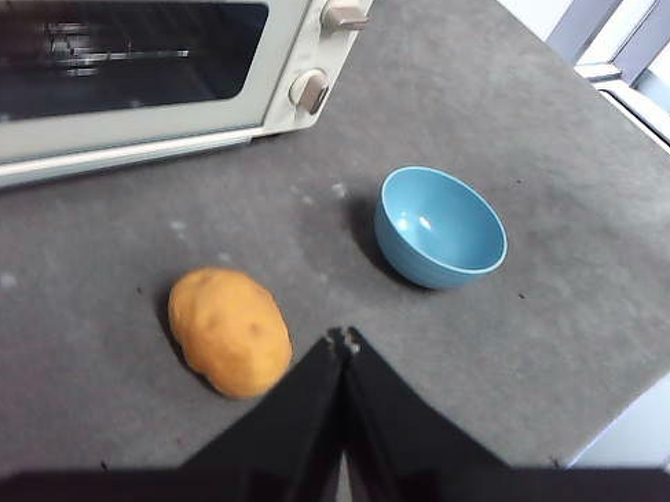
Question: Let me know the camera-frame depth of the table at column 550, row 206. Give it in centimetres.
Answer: approx. 72 cm

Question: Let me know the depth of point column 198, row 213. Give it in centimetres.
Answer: approx. 51 cm

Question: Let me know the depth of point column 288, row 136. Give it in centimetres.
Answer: approx. 62 cm

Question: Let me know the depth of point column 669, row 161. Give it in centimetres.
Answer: approx. 93 cm

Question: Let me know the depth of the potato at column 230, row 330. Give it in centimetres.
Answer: approx. 39 cm

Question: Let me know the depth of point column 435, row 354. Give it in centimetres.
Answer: approx. 51 cm

